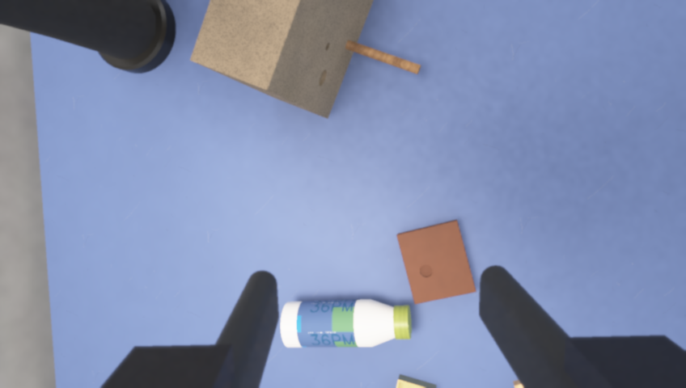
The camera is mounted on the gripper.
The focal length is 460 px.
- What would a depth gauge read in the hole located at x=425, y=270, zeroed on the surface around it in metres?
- Approx. 0.004 meters.
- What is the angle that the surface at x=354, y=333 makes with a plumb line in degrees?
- Approx. 81 deg.
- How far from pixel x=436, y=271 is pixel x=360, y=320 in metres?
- Approx. 0.082 meters.
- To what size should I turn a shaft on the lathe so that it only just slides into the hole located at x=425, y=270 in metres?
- Approx. 0.012 meters.
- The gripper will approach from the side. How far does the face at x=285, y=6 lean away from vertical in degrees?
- Approx. 90 deg.
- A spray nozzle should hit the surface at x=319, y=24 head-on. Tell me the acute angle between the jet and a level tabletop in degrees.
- Approx. 0 deg.
